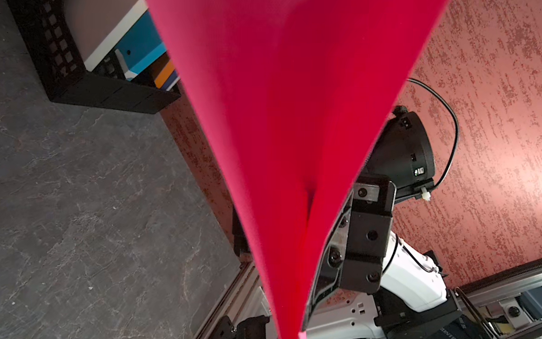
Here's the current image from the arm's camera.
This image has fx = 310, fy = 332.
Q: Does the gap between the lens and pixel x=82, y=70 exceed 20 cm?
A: Yes
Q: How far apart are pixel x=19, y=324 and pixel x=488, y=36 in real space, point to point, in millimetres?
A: 910 mm
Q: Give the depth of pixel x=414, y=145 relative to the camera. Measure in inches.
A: 10.3 in
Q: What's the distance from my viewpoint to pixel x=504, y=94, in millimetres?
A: 646 mm
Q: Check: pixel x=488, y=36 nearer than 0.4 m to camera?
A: No
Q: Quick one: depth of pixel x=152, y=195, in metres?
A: 0.660 m
